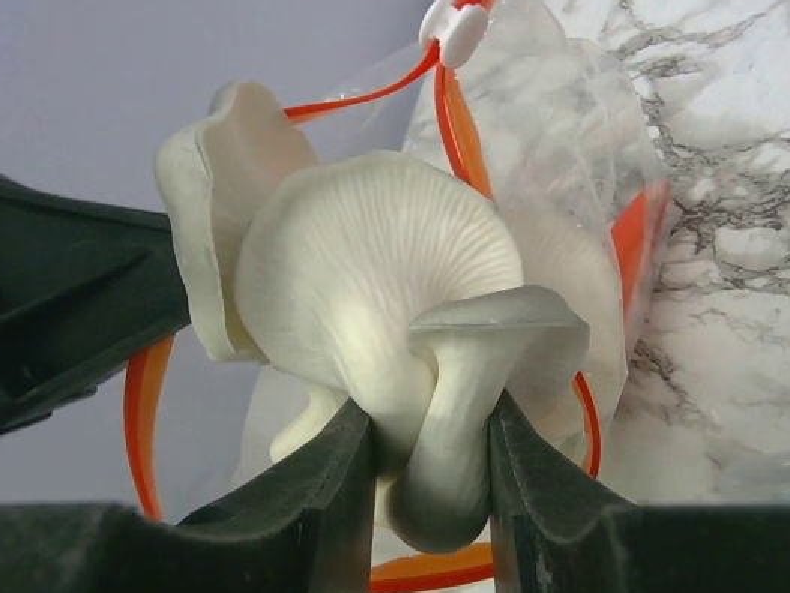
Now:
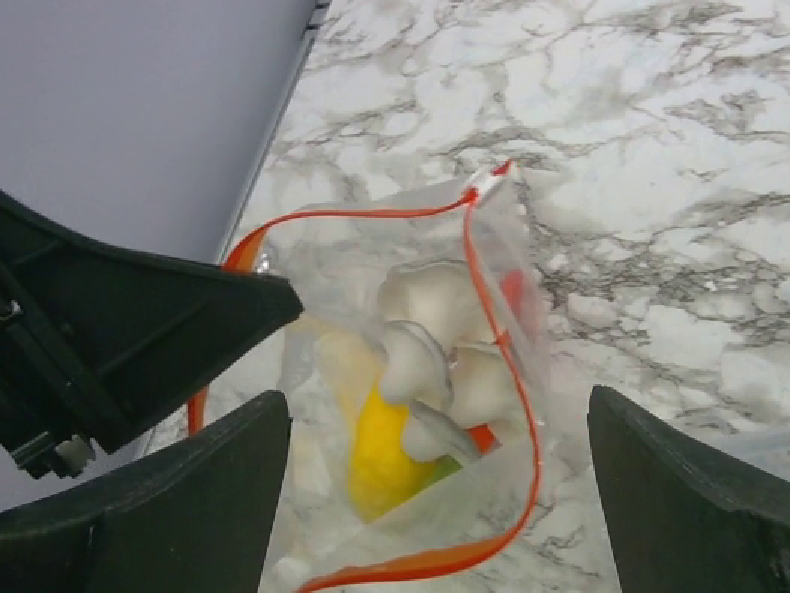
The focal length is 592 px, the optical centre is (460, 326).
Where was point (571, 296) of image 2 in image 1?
[720, 232]
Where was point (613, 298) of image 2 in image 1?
[782, 224]
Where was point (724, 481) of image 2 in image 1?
on the gripper
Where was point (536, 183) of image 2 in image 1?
[672, 94]
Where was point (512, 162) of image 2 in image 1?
[642, 76]
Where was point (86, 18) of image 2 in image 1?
[222, 43]
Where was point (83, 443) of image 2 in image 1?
moved
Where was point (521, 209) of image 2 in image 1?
[654, 131]
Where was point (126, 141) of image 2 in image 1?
hidden
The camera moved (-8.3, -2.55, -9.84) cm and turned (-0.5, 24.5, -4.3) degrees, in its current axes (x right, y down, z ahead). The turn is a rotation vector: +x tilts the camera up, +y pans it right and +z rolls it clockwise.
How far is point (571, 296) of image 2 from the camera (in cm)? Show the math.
Match in image 1: (720, 232)
Lens distortion: small
Without the rotation = (720, 232) rotated by (0.5, -24.5, 4.3) degrees = (458, 244)
Disparity in x = 458 − 571 = -113 px
Pixels from centre = 458 − 460 = -2 px
Depth = (focal length × move right − pixels from centre × move ahead) / disparity = (592 × (-8.3) − (-2) × (-9.84)) / (-113) = (-4913.6 − 19.68) / (-113) = -4933.28 / (-113) = 43.7 cm
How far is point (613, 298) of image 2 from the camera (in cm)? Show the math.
Match in image 1: (782, 224)
Lens distortion: small
Without the rotation = (782, 224) rotated by (0.5, -24.5, 4.3) degrees = (508, 244)
Disparity in x = 508 − 613 = -105 px
Pixels from centre = 508 − 460 = 48 px
Depth = (focal length × move right − pixels from centre × move ahead) / disparity = (592 × (-8.3) − 48 × (-9.84)) / (-105) = (-4913.6 − (-472.32)) / (-105) = -4441.28 / (-105) = 42.3 cm
